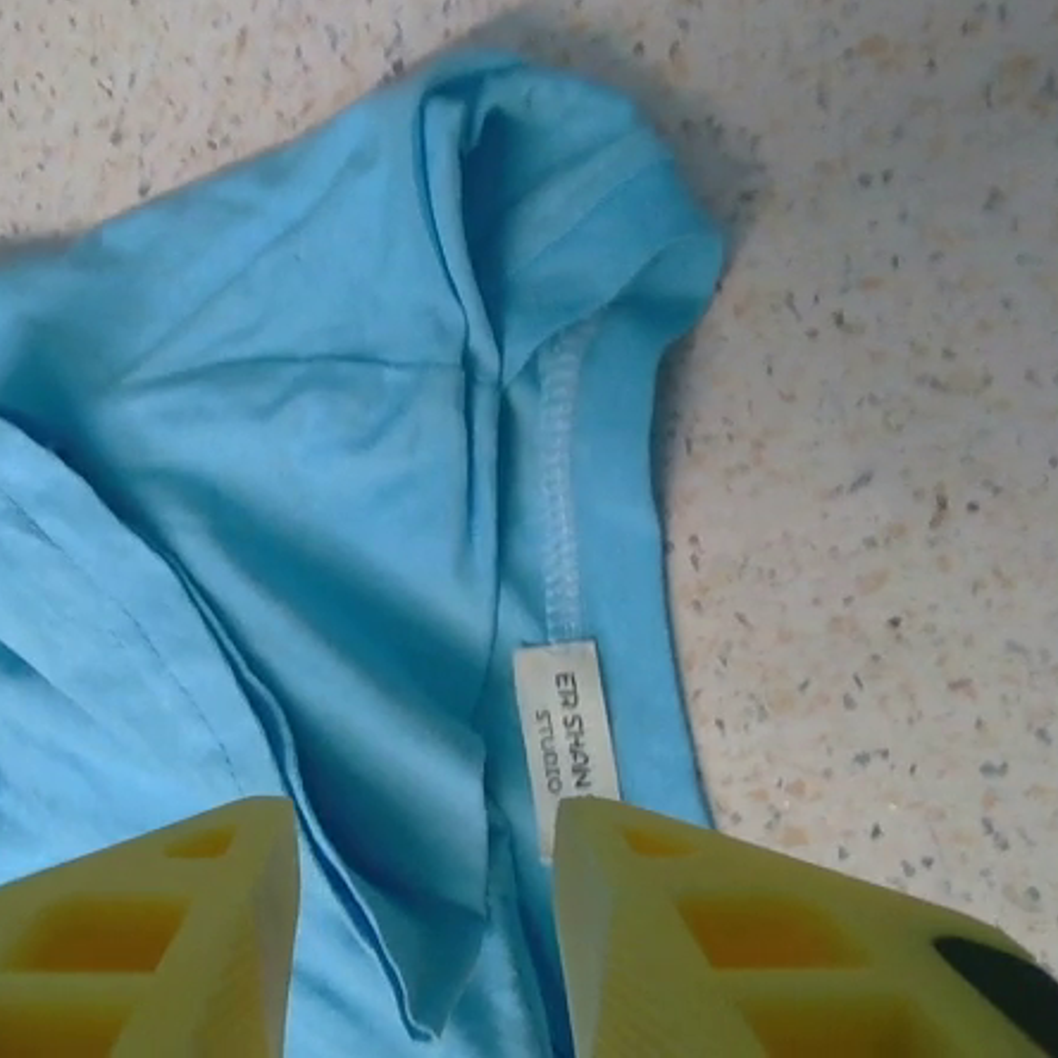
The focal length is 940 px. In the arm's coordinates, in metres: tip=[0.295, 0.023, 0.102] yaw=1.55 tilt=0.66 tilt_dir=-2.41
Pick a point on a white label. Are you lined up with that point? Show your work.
White label: pixel (556, 713)
Where the gripper would land, going straight down: (655, 683)
Error right in the picture ≈ -0.020 m
Error up in the picture ≈ -0.007 m
Picture right, in the arm's axes = (cos(yaw), sin(yaw)) = (cos(1.55), sin(1.55)) = (0.021, 1.000)
Picture up, in the arm's axes = (-sin(yaw), cos(yaw)) = (-1.000, 0.021)
Move = error right × picture right + error up × picture up = -0.020 × (0.021, 1.000) + (-0.007) × (-1.000, 0.021) = (0.007, -0.020) m
Target = tip + move = (0.295, 0.023) + (0.007, -0.020) = (0.302, 0.003) m
Length of the move = √(0.007² + (-0.020)²) = 0.021 m
Lined up (within 0.02 m)? 0.021 ≥ 0.02, so no
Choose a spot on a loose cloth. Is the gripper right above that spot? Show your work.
Loose cloth: pixel (268, 442)
Where the gripper would land, going straight down: (655, 683)
Error right in the picture ≈ -0.079 m
Error up in the picture ≈ 0.047 m
Picture right, in the arm's axes = (cos(yaw), sin(yaw)) = (cos(1.55), sin(1.55)) = (0.021, 1.000)
Picture up, in the arm's axes = (-sin(yaw), cos(yaw)) = (-1.000, 0.021)
Move = error right × picture right + error up × picture up = -0.079 × (0.021, 1.000) + 0.047 × (-1.000, 0.021) = (-0.049, -0.078) m
Target = tip + move = (0.295, 0.023) + (-0.049, -0.078) = (0.246, -0.055) m
Length of the move = √((-0.049)² + (-0.078)²) = 0.092 m
Lined up (within 0.02 m)? 0.092 ≥ 0.02, so no
